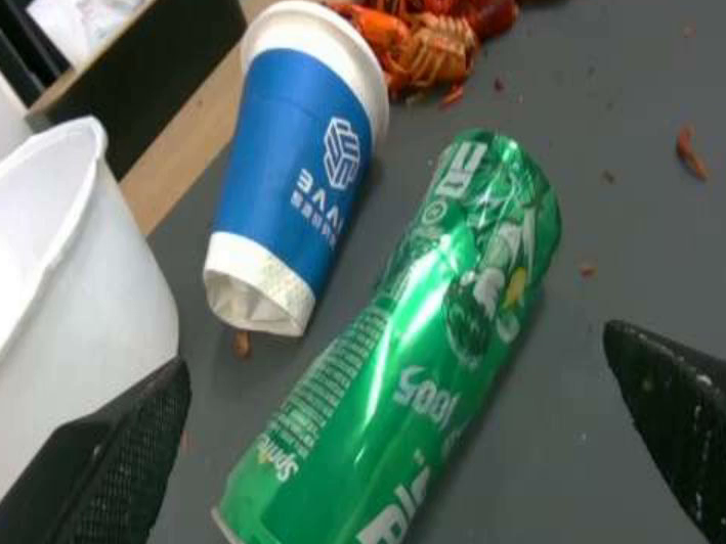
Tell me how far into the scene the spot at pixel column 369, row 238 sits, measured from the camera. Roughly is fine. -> 28 cm.
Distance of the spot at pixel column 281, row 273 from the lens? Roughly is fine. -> 24 cm.
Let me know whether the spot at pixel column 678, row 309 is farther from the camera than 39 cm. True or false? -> False.
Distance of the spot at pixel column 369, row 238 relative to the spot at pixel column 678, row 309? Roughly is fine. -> 15 cm.
